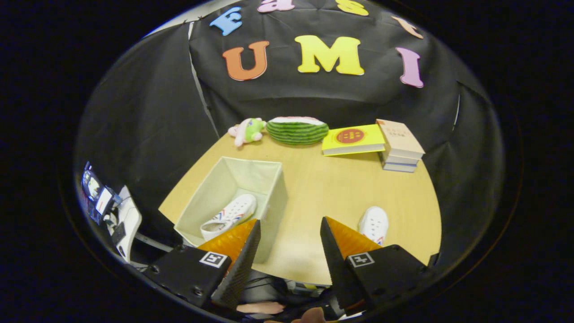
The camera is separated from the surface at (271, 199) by 12.1 in.
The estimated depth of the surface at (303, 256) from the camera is 12.5 in.
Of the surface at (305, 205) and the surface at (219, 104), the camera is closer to the surface at (305, 205).
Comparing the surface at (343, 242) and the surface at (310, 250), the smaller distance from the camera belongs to the surface at (343, 242).
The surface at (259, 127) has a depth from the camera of 27.9 in.
